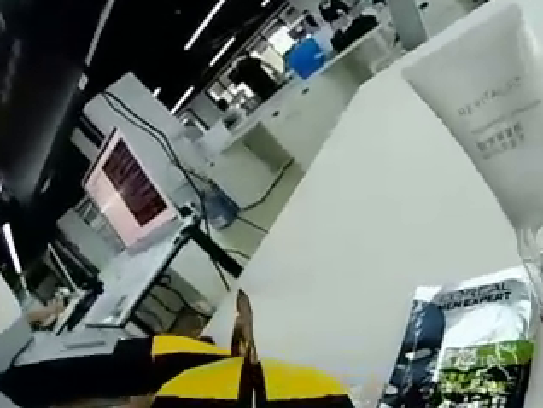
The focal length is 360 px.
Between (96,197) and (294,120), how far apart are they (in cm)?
227.0

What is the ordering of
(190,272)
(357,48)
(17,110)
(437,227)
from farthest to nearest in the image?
(357,48) > (190,272) > (17,110) > (437,227)

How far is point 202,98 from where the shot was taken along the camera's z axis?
5459mm

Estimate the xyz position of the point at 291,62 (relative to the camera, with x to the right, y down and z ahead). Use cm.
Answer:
(17.3, -118.7, 286.7)

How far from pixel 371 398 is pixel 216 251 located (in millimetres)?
691

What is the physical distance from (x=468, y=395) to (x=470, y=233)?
167 millimetres

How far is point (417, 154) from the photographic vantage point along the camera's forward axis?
50.9cm

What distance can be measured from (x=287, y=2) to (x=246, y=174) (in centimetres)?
331.5

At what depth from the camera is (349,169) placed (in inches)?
26.49

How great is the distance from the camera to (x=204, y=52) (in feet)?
17.597

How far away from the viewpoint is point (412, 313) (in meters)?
0.287

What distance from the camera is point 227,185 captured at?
3901 millimetres

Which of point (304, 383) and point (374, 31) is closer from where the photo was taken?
point (304, 383)

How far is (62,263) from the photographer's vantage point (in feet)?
4.282

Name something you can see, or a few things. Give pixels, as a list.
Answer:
- sachet (243, 323)

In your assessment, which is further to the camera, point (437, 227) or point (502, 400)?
point (437, 227)

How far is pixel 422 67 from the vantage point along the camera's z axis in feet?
0.442

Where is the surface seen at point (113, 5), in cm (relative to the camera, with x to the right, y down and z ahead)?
(-163.2, -208.7, 311.5)
